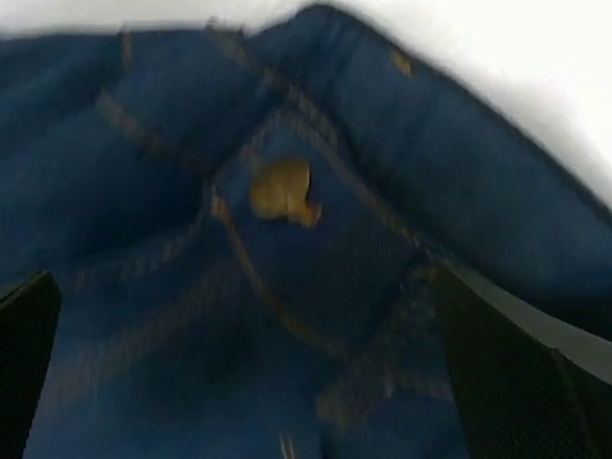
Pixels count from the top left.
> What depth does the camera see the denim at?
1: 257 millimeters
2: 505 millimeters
1: 257 millimeters
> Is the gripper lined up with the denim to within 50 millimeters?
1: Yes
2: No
2: No
